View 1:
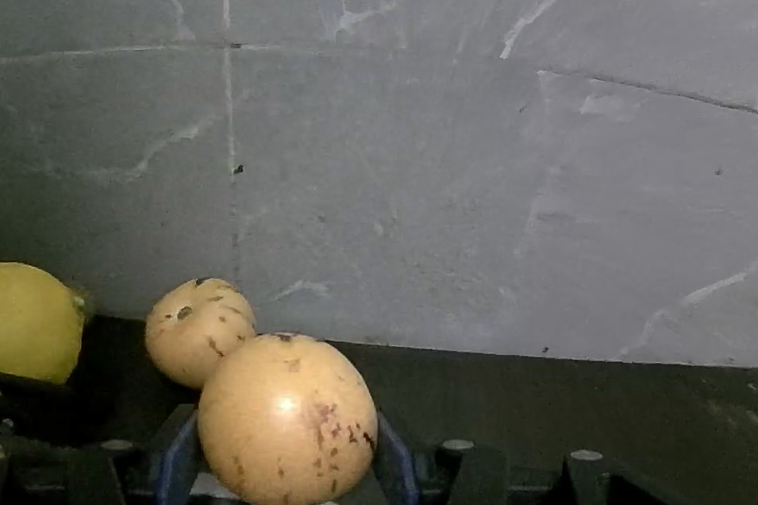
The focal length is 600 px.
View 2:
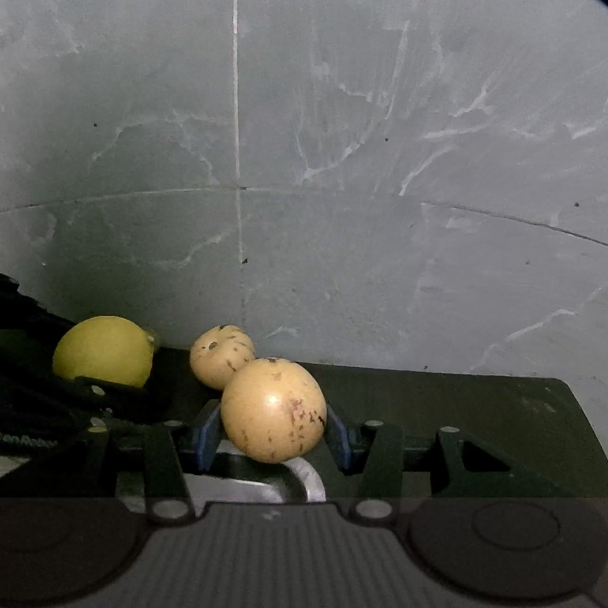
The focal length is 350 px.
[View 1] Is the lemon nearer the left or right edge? Left.
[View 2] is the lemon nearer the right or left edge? Left.
